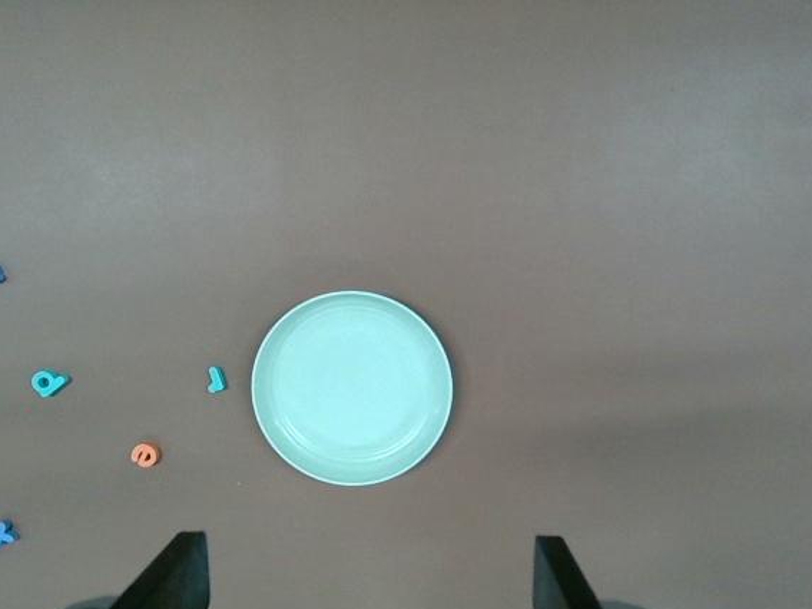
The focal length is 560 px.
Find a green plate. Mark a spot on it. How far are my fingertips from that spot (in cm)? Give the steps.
Where the fingertips would meet: pixel (376, 548), depth ≈ 16.4 cm
Green plate: pixel (351, 389), depth ≈ 57.0 cm
Ahead = object depth − fingertip depth = 57.0 − 16.4 = 40.6 cm
Right of the fingertips ≈ -5.2 cm
Down from the fingertips ≈ -1.6 cm
Distance = √(ahead² + right² + down²) = √(40.6² + (-5.2)² + (-1.6)²) = 41.0 cm
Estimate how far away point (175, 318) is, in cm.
56.2
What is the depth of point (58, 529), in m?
0.603
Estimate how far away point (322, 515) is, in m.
0.600
